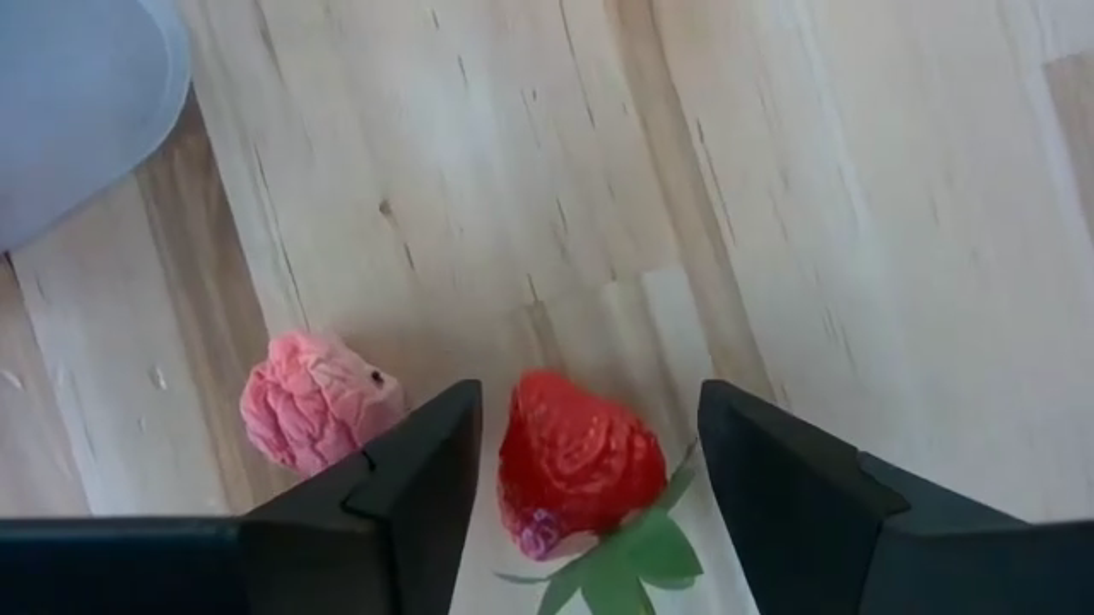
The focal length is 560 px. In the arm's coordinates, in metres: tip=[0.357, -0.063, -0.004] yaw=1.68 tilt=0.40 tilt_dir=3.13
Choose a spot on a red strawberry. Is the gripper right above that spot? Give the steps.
Red strawberry: pixel (583, 460)
Spot straight below the gripper: (602, 409)
Error right in the image ≈ -0.006 m
Error up in the image ≈ -0.006 m
Image right, in the arm's axes = (cos(yaw), sin(yaw)) = (cos(1.68), sin(1.68)) = (-0.109, 0.994)
Image up, in the arm's axes = (-sin(yaw), cos(yaw)) = (-0.994, -0.109)
Move = error right * image right + error up * image up = -0.006 * (-0.109, 0.994) + (-0.006) * (-0.994, -0.109) = (0.007, -0.005) m
Goal = tip + move = (0.357, -0.063) + (0.007, -0.005) = (0.364, -0.068) m
Length of the move = sqrt(0.007^2 + (-0.005)^2) = 0.009 m
Lined up (within 0.02 m)? 0.009 < 0.02, so yes
